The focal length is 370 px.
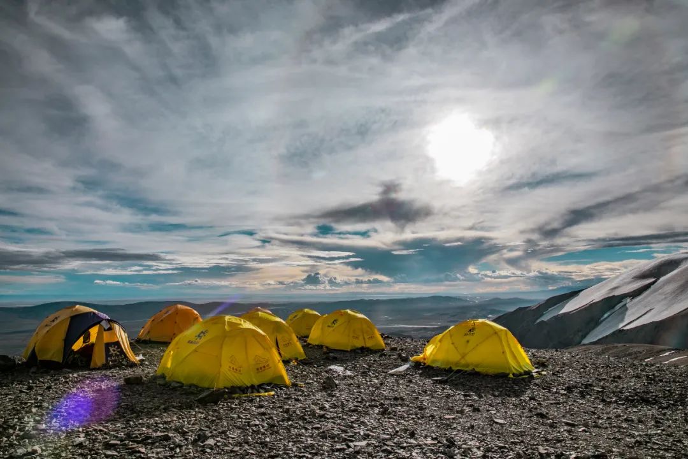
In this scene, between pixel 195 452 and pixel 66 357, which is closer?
pixel 195 452

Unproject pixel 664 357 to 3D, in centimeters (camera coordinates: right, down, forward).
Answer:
(2423, 967, 2809)

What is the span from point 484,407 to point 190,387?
1222 cm

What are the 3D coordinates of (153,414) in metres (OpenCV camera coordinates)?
(-6.25, 6.06, 12.16)

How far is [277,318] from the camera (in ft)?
80.2

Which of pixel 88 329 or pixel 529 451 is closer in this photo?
pixel 529 451

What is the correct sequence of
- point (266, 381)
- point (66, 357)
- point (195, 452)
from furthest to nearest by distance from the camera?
point (66, 357), point (266, 381), point (195, 452)

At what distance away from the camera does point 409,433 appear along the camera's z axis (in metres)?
11.5

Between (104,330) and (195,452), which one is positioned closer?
(195,452)

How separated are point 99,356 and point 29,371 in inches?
117

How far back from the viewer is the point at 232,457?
9492 millimetres

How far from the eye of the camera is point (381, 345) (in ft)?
91.8

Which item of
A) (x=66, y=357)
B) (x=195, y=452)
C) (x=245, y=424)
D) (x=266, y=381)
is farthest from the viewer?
(x=66, y=357)

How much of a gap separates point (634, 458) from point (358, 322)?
19.4 metres

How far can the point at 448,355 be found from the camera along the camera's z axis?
71.0 feet

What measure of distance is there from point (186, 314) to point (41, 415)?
72.6 feet

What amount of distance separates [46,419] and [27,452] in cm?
282

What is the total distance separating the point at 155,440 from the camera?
395 inches

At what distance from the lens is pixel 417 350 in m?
28.5

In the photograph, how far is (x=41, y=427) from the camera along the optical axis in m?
10.8

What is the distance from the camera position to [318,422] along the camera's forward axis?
12195 millimetres

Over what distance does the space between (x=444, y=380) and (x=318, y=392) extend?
739 cm

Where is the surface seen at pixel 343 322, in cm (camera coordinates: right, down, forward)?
(-2, 706, 2827)
